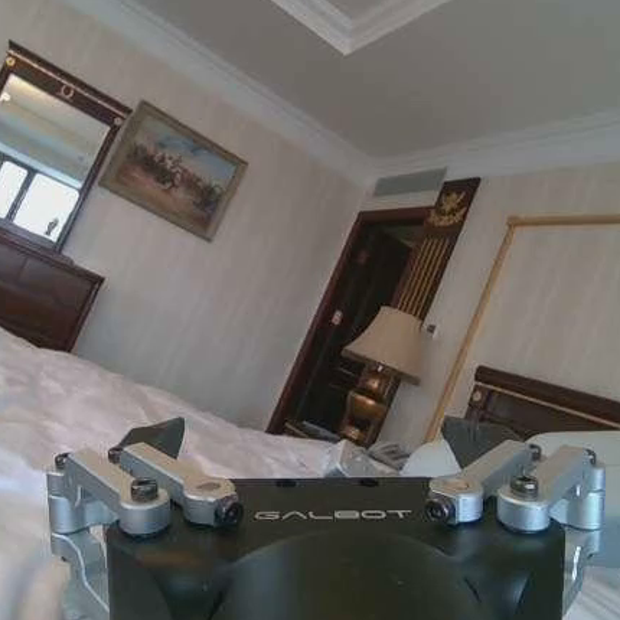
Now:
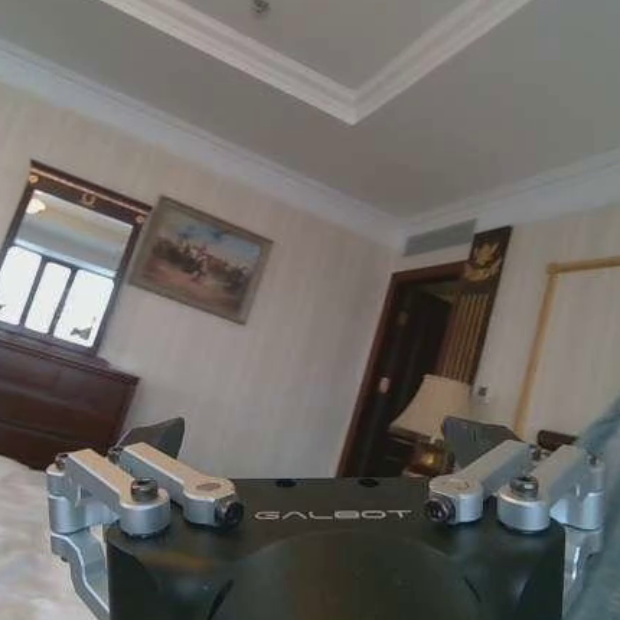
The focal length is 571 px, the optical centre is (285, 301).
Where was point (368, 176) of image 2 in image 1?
[350, 111]
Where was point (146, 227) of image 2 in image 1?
[123, 130]
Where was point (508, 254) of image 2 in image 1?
[473, 204]
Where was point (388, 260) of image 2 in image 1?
[357, 198]
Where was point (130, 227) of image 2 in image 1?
[107, 128]
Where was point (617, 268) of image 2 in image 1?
[571, 227]
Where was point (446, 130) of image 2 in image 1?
[435, 73]
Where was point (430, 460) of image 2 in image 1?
[375, 384]
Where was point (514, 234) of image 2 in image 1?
[481, 185]
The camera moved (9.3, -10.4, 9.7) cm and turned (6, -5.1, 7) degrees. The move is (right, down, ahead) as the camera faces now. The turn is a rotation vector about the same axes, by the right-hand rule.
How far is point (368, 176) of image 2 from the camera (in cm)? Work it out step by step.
Match in image 1: (350, 111)
Lens distortion: small
Corrected for the turn = (350, 111) rotated by (-6, 5.1, -7) degrees = (380, 164)
Parallax in x = 380 - 368 = 12 px
Pixels from centre = 380 - 285 = 95 px
Depth = (focal length · move right - pixels from centre · move ahead) / parallax = (571 · 9.3 - 95 · 9.7) / 12 = (5310.3 - 921.5) / 12 = 4388.8 / 12 = 365.7 cm
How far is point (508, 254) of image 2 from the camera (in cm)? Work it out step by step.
Match in image 1: (473, 204)
Lens distortion: small
Corrected for the turn = (473, 204) rotated by (-6, 5.1, -7) degrees = (518, 237)
Parallax in y = 237 - 254 = -17 px
Pixels from centre = 237 - 301 = -64 px
Depth = (focal length · move down - pixels from centre · move ahead) / parallax = (571 · (-10.4) - (-64) · 9.7) / (-17) = (-5938.4 - (-620.8)) / (-17) = -5317.6 / (-17) = 312.8 cm
